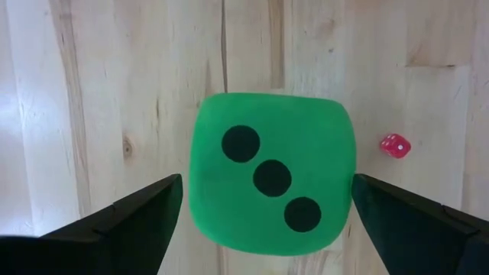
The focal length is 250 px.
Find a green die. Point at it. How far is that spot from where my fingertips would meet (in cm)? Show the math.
Where the fingertips would meet: at (269, 183), depth ≈ 11.0 cm
Green die: at (272, 153), depth ≈ 11.0 cm
Forward = object depth − fingertip depth = 11.0 − 11.0 = 0.0 cm
Right of the fingertips ≈ 0.1 cm
Down from the fingertips ≈ -1.3 cm
Straight-line distance = √(forward² + right² + down²) = √(0.0² + 0.1² + (-1.3)²) = 1.3 cm
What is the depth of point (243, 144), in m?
0.11
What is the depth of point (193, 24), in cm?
18.6
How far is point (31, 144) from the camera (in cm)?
20.6
